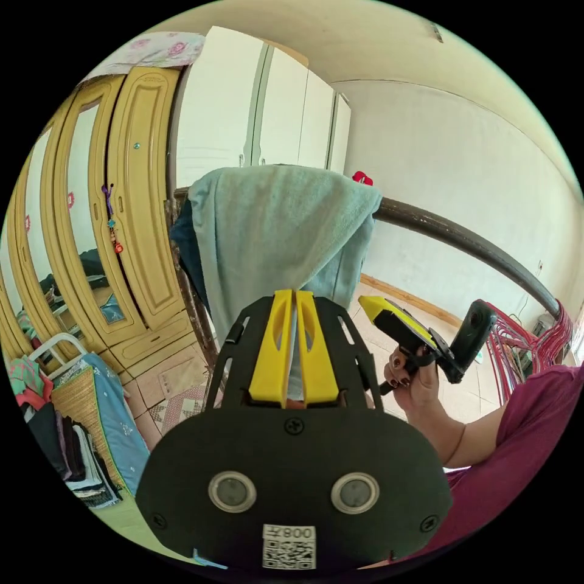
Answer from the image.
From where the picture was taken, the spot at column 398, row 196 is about 2.43 meters away.
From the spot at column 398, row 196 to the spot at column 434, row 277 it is 1.72 meters.
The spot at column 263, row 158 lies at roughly 1.22 meters from the camera.
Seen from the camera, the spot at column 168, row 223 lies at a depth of 0.44 meters.
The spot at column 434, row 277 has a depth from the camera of 2.74 meters.
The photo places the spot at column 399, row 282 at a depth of 3.23 meters.
